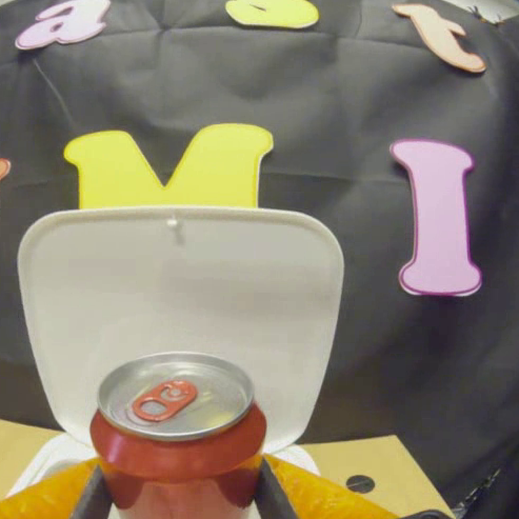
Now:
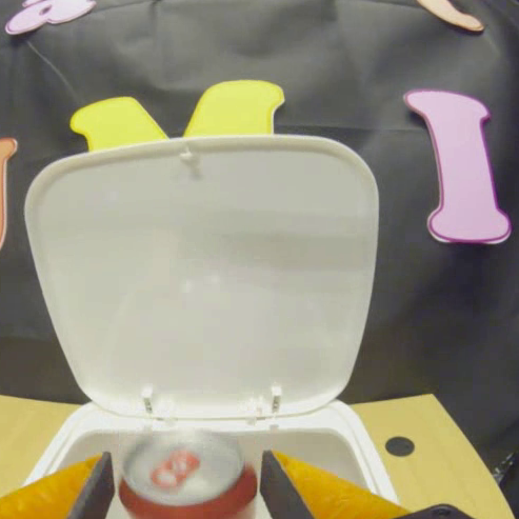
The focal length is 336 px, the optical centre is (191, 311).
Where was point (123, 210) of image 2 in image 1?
[110, 263]
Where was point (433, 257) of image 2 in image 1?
[401, 307]
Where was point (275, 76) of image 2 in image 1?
[267, 120]
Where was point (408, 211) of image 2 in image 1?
[383, 261]
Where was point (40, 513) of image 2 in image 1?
on the gripper
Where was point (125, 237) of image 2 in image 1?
[109, 288]
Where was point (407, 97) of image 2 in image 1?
[394, 147]
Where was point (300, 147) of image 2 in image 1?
[276, 220]
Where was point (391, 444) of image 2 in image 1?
[351, 482]
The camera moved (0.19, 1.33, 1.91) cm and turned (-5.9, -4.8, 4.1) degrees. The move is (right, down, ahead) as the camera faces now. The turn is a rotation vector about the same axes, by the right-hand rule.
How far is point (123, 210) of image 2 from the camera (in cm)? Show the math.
Match in image 1: (110, 263)
Lens distortion: too large to triangulate
Estimated depth ≈ 16.7 cm
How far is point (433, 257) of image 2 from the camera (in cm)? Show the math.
Match in image 1: (401, 307)
Lens distortion: too large to triangulate
Estimated depth ≈ 42.8 cm
